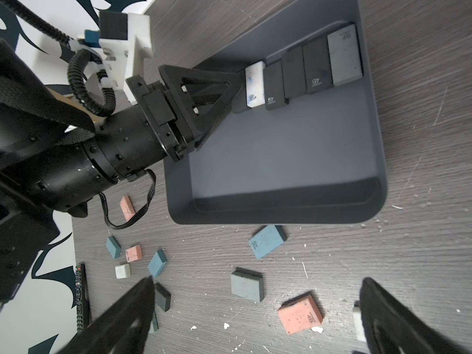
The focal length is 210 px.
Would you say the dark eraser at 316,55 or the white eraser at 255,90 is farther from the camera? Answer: the white eraser
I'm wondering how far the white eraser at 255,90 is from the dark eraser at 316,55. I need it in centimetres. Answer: about 7.6 cm
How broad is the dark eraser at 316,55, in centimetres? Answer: about 2.5 cm
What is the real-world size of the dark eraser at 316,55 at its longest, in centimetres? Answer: about 4.9 cm
